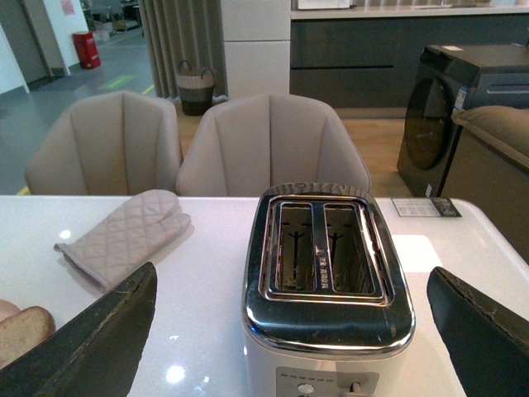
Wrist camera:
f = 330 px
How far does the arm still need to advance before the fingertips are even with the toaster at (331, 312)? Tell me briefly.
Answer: Something like 0.114 meters.
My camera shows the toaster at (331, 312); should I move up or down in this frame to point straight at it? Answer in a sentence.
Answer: That's a move down.
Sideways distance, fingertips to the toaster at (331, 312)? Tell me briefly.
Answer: Close to 0.047 meters right.
